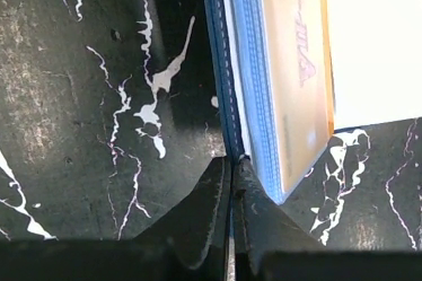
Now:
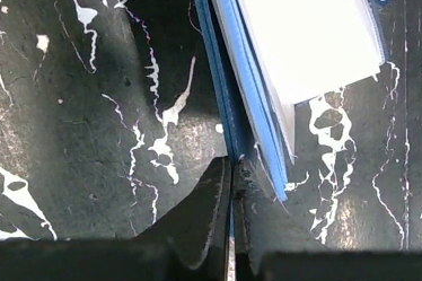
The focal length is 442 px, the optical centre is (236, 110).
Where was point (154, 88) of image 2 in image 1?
[145, 47]
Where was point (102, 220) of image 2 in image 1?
[76, 188]
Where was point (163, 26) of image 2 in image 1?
out of view
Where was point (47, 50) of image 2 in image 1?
out of view
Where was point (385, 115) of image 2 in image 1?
hidden
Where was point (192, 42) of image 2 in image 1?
out of view
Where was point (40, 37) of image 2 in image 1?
out of view
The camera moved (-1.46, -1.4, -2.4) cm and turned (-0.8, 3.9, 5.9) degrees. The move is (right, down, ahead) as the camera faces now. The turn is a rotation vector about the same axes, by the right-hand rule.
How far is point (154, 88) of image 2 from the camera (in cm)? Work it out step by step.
Match in image 1: (145, 47)
Lens distortion: small
Corrected for the turn = (145, 47) rotated by (0.8, -3.9, -5.9) degrees = (107, 51)
Parallax in x = 107 - 154 = -47 px
Pixels from centre = 107 - 236 = -129 px
Depth = (focal length × move right - pixels from centre × move ahead) / parallax = (442 × (-1.46) - (-129) × (-2.4)) / (-47) = (-645.32 - 309.6) / (-47) = -954.92 / (-47) = 20.3 cm
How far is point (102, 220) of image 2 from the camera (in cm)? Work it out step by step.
Match in image 1: (76, 188)
Lens distortion: small
Corrected for the turn = (76, 188) rotated by (0.8, -3.9, -5.9) degrees = (50, 202)
Parallax in x = 50 - 102 = -52 px
Pixels from centre = 50 - 236 = -186 px
Depth = (focal length × move right - pixels from centre × move ahead) / parallax = (442 × (-1.46) - (-186) × (-2.4)) / (-52) = (-645.32 - 446.4) / (-52) = -1091.72 / (-52) = 21.0 cm
